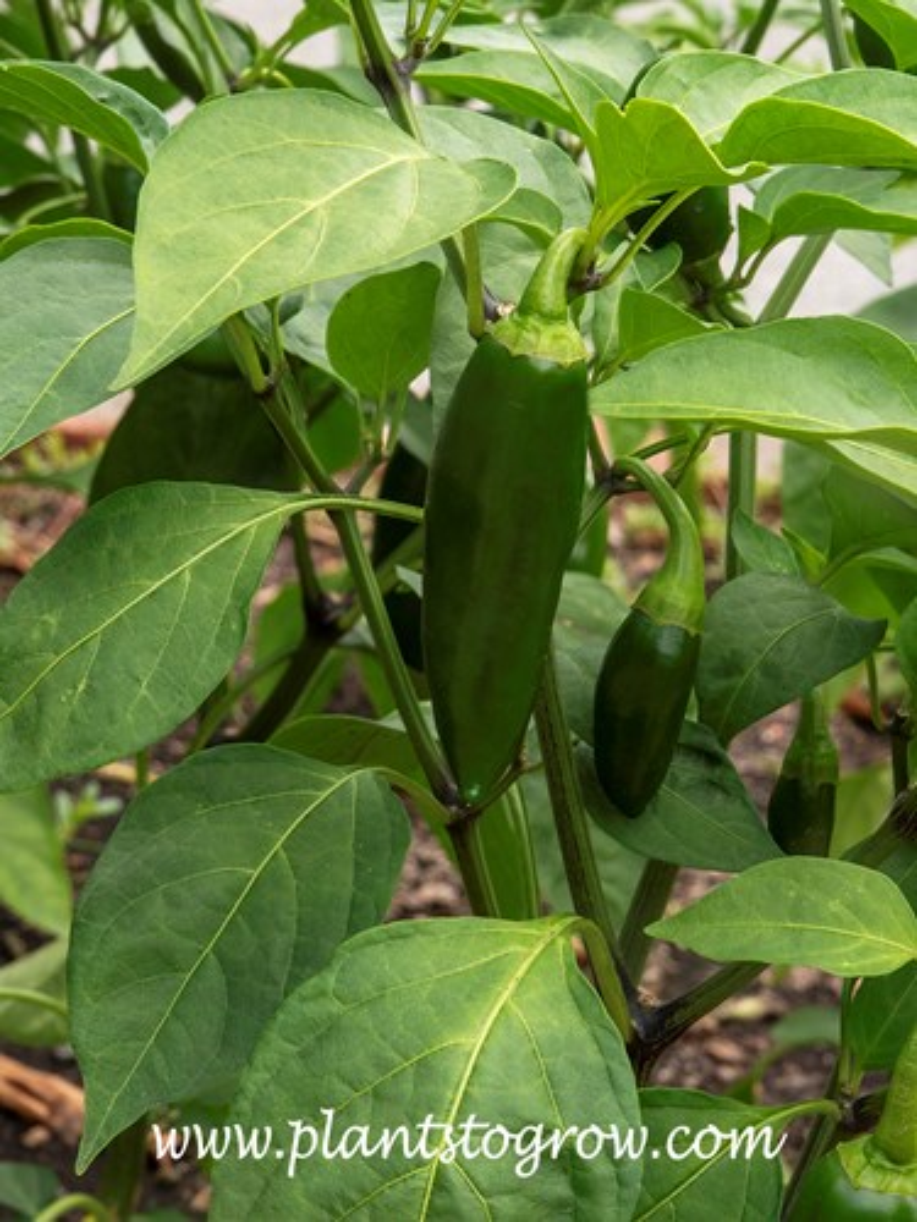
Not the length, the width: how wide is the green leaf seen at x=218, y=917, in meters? roughly 0.044 meters
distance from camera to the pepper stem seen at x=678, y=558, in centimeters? roughly 60.8 centimeters
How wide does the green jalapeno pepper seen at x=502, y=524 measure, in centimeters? roughly 2.6 centimeters
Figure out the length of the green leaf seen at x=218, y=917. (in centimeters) roughly 8.7 centimeters
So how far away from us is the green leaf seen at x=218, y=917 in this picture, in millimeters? roughly 592 millimeters
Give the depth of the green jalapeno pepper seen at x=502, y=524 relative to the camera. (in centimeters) roughly 56.1 centimeters
